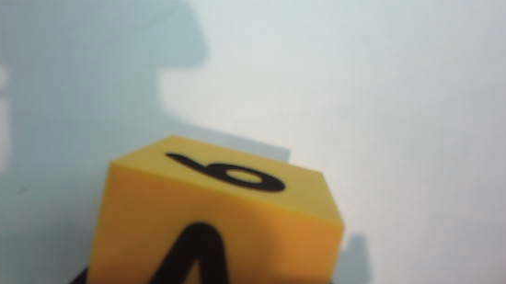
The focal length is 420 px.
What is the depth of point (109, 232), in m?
0.086
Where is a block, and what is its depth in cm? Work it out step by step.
Location: (217, 237)
Edge pixels: (96, 232), (342, 232)
Span in the image = 342 − 96 = 246 px
Real span ≈ 5.0 cm
Distance = focal length × real span ÷ span in the image = 420 × 5.0 ÷ 246 = 8.5 cm
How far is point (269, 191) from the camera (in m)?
0.094
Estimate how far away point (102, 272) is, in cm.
8.6
